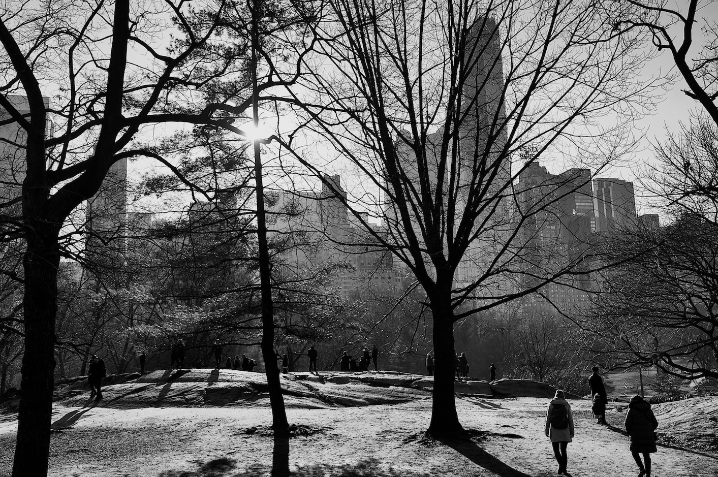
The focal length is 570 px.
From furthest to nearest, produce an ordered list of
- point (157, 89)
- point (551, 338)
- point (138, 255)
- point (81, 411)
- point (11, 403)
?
point (551, 338) > point (11, 403) > point (81, 411) > point (138, 255) > point (157, 89)

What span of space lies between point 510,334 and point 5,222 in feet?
190

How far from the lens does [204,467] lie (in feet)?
33.6

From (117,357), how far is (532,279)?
91.1ft

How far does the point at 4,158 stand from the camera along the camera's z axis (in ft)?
35.7

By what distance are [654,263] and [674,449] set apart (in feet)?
13.4

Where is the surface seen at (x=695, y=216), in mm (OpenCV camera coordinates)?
(7324, -476, 12566)

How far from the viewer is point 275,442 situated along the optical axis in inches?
486

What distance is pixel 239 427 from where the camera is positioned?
47.5ft

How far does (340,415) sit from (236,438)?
15.2ft

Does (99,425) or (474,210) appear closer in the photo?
(474,210)

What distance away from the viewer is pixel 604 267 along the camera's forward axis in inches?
407

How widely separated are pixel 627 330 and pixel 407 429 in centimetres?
597

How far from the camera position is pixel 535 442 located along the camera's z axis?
12.1 metres

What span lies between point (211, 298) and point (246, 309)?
882 millimetres

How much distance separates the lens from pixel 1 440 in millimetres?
14318

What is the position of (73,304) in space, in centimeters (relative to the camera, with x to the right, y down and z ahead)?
(-919, 211, 1829)

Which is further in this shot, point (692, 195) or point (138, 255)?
point (692, 195)

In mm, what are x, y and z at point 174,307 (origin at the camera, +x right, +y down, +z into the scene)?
(-3901, 1456, 11994)

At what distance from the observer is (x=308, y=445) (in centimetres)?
1199

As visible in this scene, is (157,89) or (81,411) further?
(81,411)

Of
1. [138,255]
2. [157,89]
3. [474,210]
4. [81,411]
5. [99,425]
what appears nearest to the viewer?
[157,89]

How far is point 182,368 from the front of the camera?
27646mm
